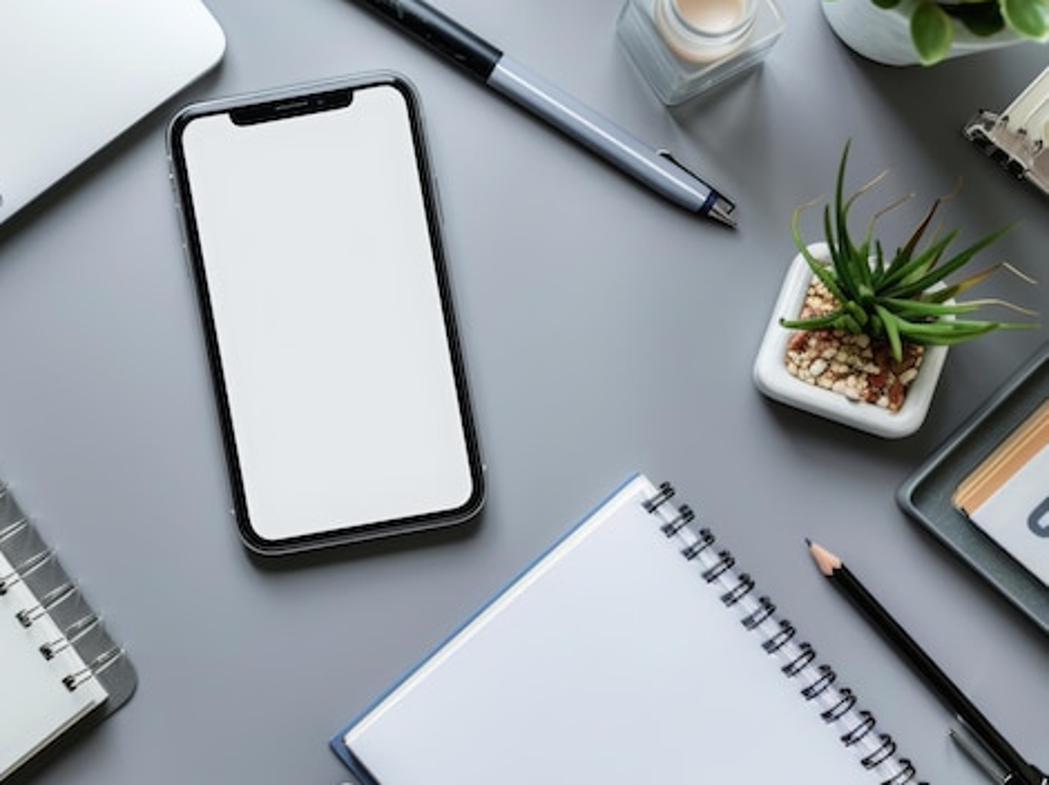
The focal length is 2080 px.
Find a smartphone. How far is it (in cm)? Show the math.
Position in the image: (329, 311)
Edge pixels: (289, 88), (364, 538)
Apparent span = √((364 − 289)² + (538 − 88)²) = 456 px
Real span ≈ 13.6 cm
Distance = focal length × real span ÷ apparent span = 2080 × 13.6 ÷ 456 = 62.0 cm
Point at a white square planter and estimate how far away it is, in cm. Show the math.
Position in the image: (824, 398)
Edge pixels: (768, 322), (918, 427)
Apparent span = √((918 − 768)² + (427 − 322)²) = 183 px
Real span ≈ 5.3 cm
Distance = focal length × real span ÷ apparent span = 2080 × 5.3 ÷ 183 = 60.2 cm
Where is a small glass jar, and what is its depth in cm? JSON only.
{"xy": [699, 23], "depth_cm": 60.4}
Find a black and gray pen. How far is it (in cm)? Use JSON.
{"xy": [474, 52], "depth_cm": 61.7}
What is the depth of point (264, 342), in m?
0.62
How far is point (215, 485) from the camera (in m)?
0.62
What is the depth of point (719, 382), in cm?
61.9
